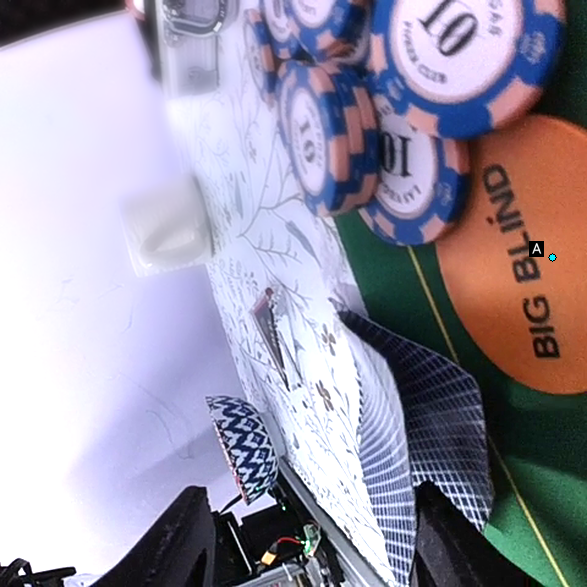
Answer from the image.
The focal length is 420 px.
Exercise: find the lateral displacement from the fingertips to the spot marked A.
Right 3.8 centimetres
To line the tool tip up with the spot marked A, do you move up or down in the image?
Up
